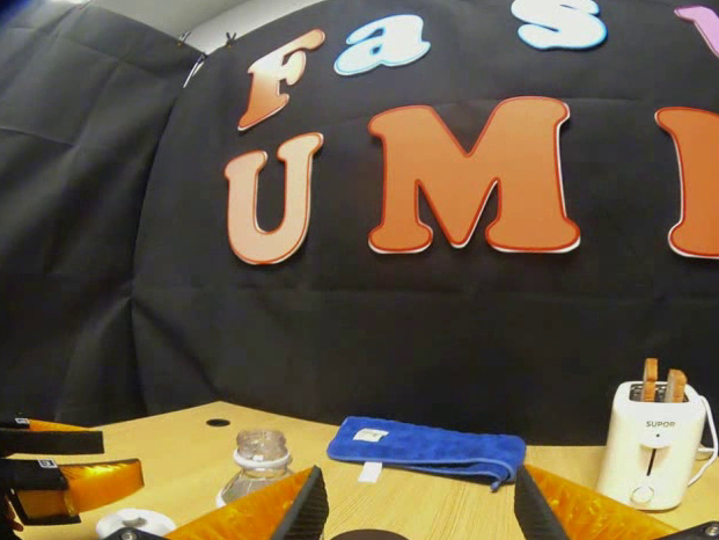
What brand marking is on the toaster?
The word SUPOR
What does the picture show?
A wooden desk holds a clear bottle, a blue towel and a white toaster with bread, with orange and black grippers in front and large colourful letters on a black curtain behind.
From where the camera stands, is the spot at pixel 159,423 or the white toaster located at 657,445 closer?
The white toaster located at 657,445.
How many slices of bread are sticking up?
Two slices of bread are sticking up.
